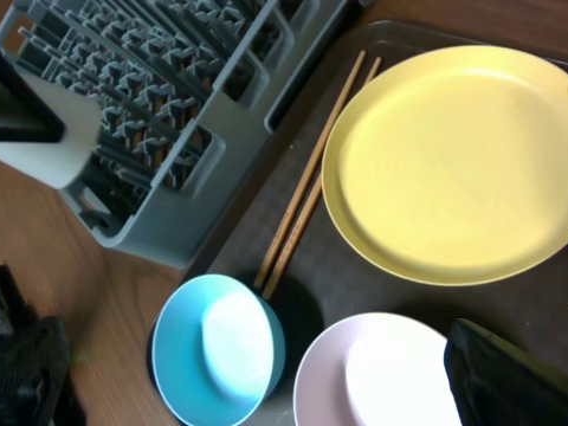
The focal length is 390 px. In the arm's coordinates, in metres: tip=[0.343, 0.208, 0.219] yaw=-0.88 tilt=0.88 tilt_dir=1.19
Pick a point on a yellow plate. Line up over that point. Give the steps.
Yellow plate: at (465, 161)
Going straight down, the gripper lands at: (402, 343)
Offset right in the picture: about 0.056 m
Offset up in the picture: about 0.131 m
Picture right, in the arm's axes = (cos(yaw), sin(yaw)) = (cos(-0.88), sin(-0.88)) = (0.637, -0.771)
Picture up, in the arm's axes = (-sin(yaw), cos(yaw)) = (0.771, 0.637)
Move = offset right * picture right + offset up * picture up = 0.056 * (0.637, -0.771) + 0.131 * (0.771, 0.637) = (0.137, 0.040) m
New position = tip + move = (0.343, 0.208) + (0.137, 0.040) = (0.480, 0.248) m
Distance to move = sqrt(0.137^2 + 0.040^2) = 0.143 m
Lined up before the move (within 0.02 m)? 0.143 >= 0.02, so no
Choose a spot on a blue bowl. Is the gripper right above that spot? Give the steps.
Blue bowl: at (219, 347)
Going straight down, the gripper lands at: (402, 343)
Offset right in the picture: about -0.164 m
Offset up in the picture: about -0.005 m
Picture right, in the arm's axes = (cos(yaw), sin(yaw)) = (cos(-0.88), sin(-0.88)) = (0.637, -0.771)
Picture up, in the arm's axes = (-sin(yaw), cos(yaw)) = (0.771, 0.637)
Move = offset right * picture right + offset up * picture up = -0.164 * (0.637, -0.771) + (-0.005) * (0.771, 0.637) = (-0.108, 0.123) m
New position = tip + move = (0.343, 0.208) + (-0.108, 0.123) = (0.235, 0.331) m
Distance to move = sqrt((-0.108)^2 + 0.123^2) = 0.164 m
Lined up (within 0.02 m)? 0.164 >= 0.02, so no
